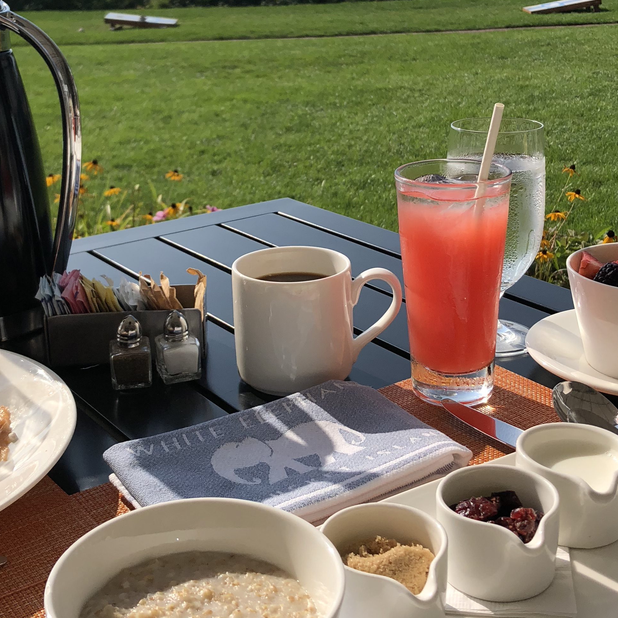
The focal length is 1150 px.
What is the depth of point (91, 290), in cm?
79.0
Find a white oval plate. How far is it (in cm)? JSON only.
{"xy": [574, 363], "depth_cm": 73.8}
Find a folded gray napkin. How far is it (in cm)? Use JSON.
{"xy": [291, 453], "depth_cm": 65.5}
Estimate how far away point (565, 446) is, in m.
0.59
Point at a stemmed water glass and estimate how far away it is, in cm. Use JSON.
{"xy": [521, 205], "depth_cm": 78.9}
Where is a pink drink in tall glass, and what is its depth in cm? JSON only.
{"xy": [452, 275], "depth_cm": 71.0}
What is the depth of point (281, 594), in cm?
47.0
